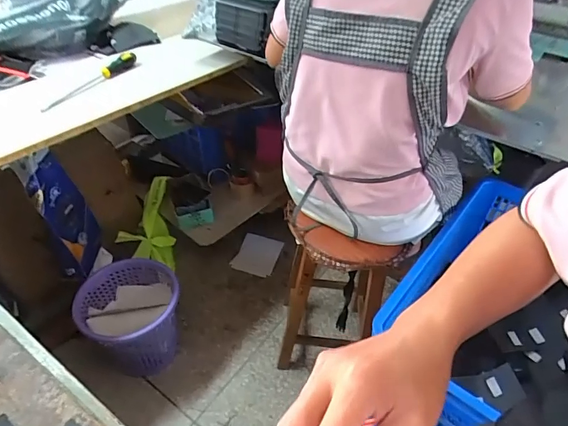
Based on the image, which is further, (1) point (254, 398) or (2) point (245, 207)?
(2) point (245, 207)

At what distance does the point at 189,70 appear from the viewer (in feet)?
4.27

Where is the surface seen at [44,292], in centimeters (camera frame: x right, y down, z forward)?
(-92.2, 30.4, 156.5)

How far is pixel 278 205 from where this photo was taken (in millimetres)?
1630

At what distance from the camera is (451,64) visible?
2.015 feet

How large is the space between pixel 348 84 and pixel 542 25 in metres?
0.81

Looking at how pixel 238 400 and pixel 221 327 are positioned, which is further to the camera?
pixel 221 327

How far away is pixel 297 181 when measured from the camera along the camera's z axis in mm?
919

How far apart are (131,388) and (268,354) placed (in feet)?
1.47

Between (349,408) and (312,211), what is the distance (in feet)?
2.41

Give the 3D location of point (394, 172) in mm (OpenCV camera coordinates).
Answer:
(205, -75, 753)

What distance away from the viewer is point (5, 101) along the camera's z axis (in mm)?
1181

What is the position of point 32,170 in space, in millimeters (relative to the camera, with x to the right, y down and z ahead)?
(-673, -113, 1092)

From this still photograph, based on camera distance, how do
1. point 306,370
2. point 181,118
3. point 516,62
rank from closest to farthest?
point 516,62, point 306,370, point 181,118

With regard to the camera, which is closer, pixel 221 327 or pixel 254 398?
pixel 254 398

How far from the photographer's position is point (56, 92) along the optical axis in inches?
47.76

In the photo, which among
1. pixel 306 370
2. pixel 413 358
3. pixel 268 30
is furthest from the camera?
pixel 306 370

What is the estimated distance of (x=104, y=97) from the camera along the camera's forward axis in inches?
48.69

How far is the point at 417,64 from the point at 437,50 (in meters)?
0.03

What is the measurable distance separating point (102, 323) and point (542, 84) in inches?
61.38

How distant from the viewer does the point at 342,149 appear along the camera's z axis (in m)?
0.75

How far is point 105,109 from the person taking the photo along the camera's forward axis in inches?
50.24

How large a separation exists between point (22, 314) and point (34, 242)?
249 millimetres
